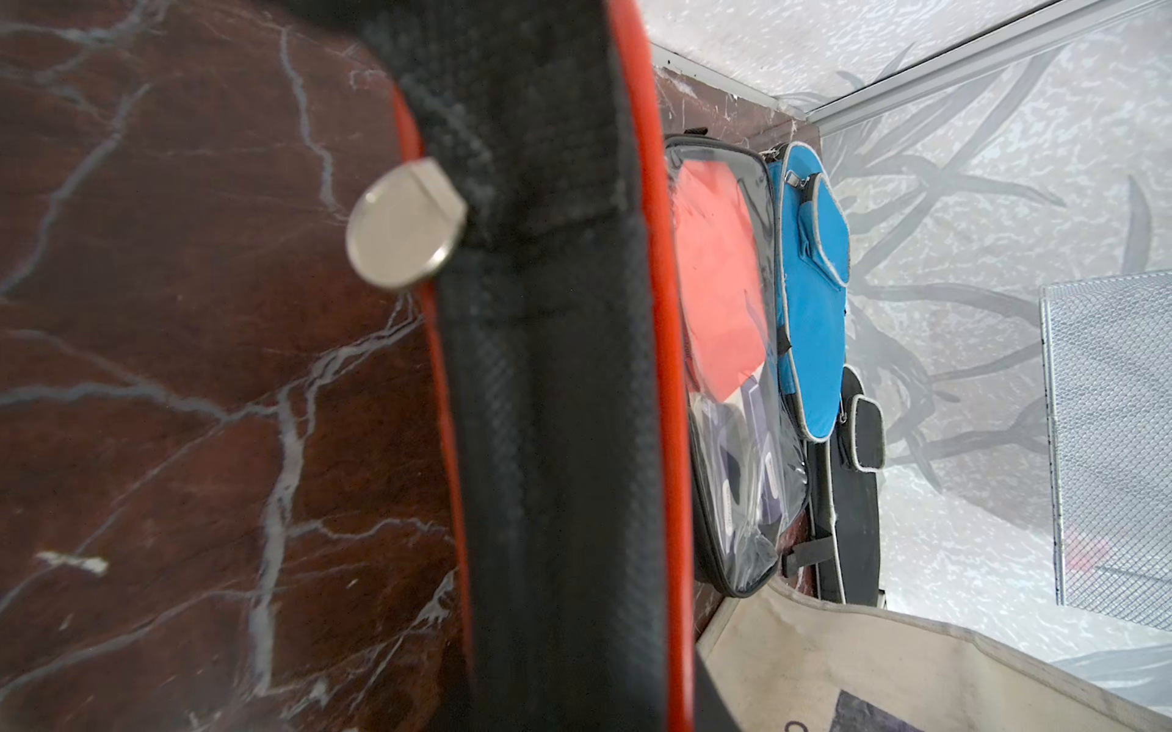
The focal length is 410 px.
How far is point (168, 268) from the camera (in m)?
0.11
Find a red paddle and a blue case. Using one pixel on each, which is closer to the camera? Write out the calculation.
Red paddle: at (730, 348), depth ≈ 28.3 cm
Blue case: at (815, 285), depth ≈ 40.7 cm
Depths: 28.3 < 40.7
Closer to the camera: red paddle
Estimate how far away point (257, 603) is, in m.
0.12
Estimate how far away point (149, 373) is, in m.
0.11
